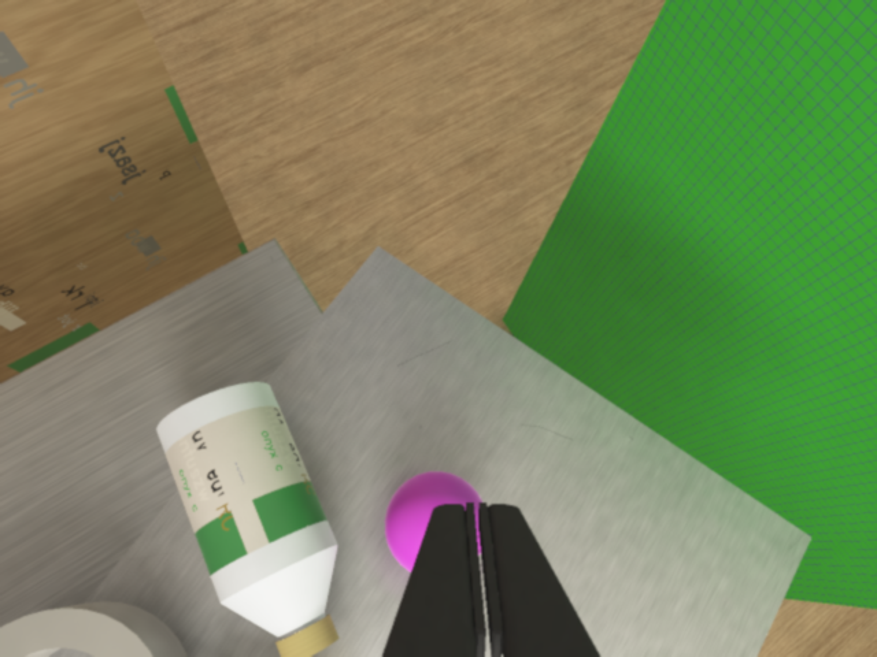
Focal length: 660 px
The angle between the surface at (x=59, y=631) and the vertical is 90 degrees.
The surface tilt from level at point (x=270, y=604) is 39 degrees.
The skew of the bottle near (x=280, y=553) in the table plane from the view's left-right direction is 64 degrees.
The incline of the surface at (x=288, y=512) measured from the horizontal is 34 degrees.
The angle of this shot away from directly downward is 19 degrees.
